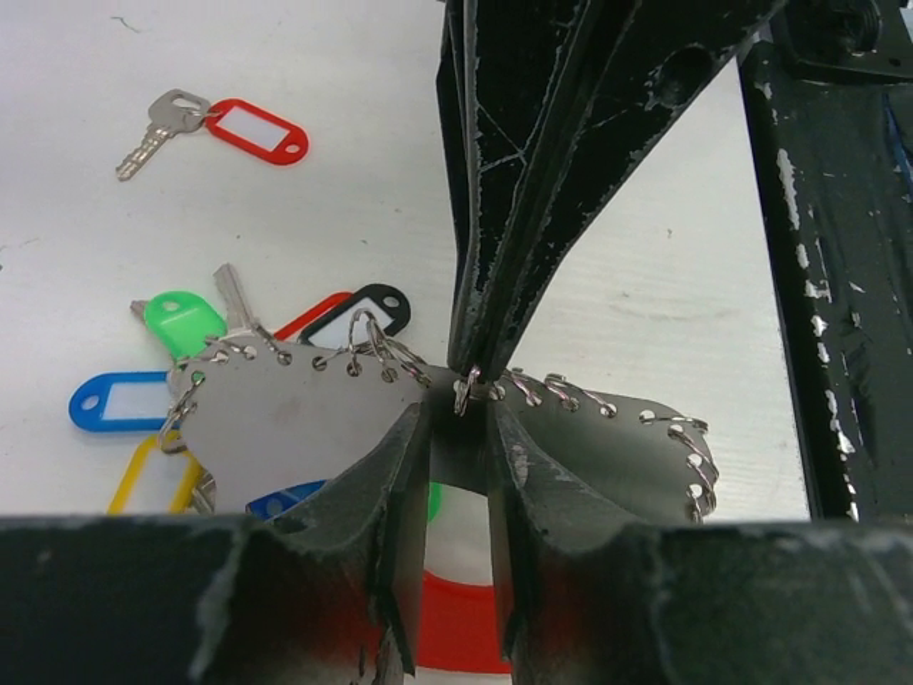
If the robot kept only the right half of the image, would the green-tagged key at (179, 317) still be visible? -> No
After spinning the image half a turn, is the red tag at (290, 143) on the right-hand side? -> Yes
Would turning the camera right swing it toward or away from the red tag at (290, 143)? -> Away from
